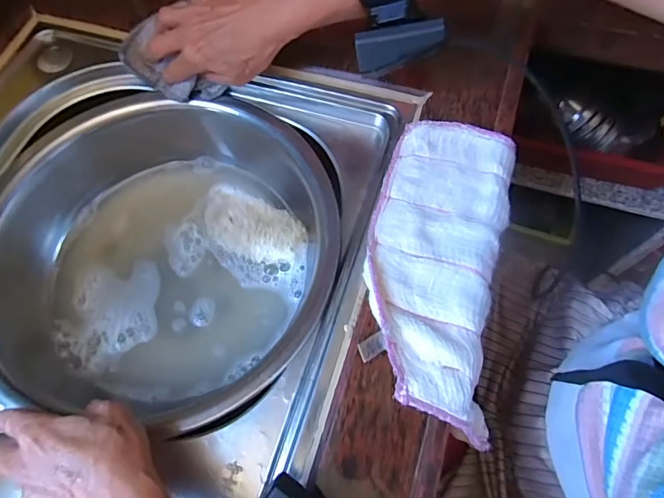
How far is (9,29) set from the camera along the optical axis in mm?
458

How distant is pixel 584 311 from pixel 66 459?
17.69 inches

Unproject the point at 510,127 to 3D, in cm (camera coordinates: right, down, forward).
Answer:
(15.0, -10.3, 37.9)

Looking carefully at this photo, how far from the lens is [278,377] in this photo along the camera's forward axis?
0.34 meters

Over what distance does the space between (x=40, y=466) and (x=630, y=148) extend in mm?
860

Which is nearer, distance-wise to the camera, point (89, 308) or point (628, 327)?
point (628, 327)

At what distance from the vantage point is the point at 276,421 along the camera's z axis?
1.055 ft

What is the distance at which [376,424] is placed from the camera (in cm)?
29.2

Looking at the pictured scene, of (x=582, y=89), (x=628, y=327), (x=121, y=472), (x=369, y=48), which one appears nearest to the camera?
(x=121, y=472)

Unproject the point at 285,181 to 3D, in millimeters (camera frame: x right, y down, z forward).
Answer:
(-50, -73, 485)

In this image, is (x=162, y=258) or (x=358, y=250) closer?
(x=358, y=250)

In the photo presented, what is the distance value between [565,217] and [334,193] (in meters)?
0.86

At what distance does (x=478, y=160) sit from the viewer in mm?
368

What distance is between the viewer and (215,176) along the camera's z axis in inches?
19.37

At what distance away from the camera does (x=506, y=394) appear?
1.660ft

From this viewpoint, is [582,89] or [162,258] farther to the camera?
[582,89]

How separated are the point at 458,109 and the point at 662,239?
0.65m

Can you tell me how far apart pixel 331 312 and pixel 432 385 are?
91 millimetres

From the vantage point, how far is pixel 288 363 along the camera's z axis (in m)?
0.34

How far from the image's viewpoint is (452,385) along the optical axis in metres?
0.29

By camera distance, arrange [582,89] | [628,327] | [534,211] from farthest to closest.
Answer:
[534,211] > [582,89] > [628,327]

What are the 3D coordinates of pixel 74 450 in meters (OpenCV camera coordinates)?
(-0.150, 0.118, 0.262)

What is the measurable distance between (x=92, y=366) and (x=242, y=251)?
0.17m
